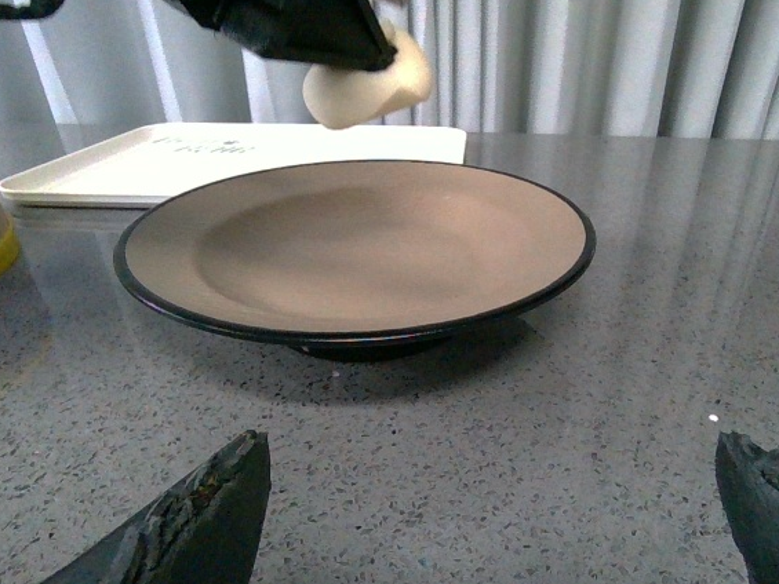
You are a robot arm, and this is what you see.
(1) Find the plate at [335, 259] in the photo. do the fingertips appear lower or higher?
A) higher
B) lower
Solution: B
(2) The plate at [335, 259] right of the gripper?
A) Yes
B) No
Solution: B
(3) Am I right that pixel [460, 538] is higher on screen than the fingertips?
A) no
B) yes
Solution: A
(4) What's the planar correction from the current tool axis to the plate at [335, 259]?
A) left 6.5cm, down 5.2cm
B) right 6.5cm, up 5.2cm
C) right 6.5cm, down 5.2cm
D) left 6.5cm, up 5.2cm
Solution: A
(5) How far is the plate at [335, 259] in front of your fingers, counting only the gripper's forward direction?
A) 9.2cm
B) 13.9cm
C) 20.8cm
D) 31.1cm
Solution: C
